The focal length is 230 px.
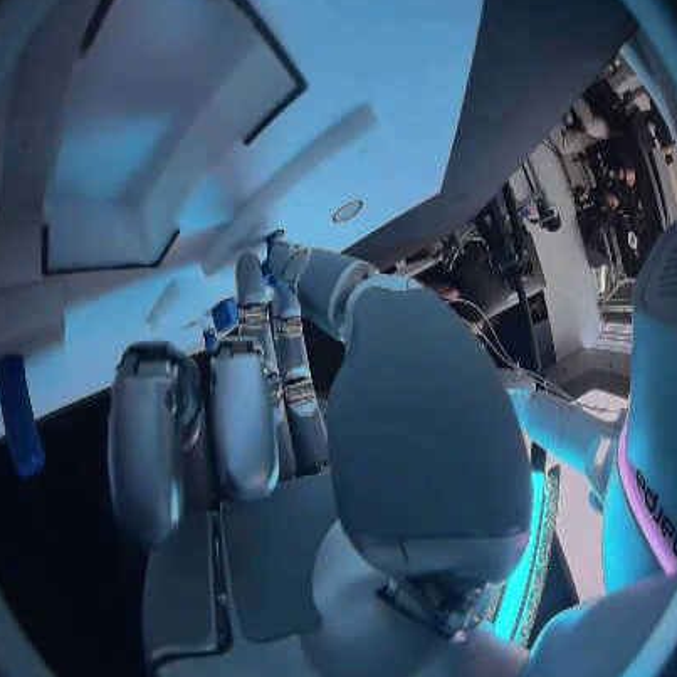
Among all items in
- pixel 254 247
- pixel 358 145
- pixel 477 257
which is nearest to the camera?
pixel 358 145

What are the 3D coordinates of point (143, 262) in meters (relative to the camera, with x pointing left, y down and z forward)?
(0.066, -0.021, 0.057)

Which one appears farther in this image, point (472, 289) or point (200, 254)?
point (472, 289)

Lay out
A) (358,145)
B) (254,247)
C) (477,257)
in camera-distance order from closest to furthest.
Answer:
(358,145)
(254,247)
(477,257)

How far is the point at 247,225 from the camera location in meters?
0.10

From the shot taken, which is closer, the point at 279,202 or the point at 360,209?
the point at 279,202

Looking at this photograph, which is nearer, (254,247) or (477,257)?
(254,247)

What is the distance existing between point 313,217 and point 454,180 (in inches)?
6.56

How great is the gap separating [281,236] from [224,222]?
4.0cm

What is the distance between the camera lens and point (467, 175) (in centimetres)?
19.6

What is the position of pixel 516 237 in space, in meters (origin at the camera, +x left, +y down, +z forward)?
(-0.461, -0.209, 0.456)

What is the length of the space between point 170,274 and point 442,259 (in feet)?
4.98

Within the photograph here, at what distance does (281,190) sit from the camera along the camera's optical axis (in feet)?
0.31

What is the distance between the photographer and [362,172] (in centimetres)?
11.5

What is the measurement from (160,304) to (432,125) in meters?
0.19

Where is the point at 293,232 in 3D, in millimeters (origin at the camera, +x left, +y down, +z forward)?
(29, -55, 137)

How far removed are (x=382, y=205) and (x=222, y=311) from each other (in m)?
0.15

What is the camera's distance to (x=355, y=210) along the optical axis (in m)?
0.15

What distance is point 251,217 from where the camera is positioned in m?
0.10

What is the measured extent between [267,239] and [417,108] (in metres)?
0.10

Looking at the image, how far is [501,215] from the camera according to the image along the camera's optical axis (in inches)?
17.57

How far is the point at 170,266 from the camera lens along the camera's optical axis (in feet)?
0.31

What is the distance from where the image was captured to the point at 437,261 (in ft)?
4.58
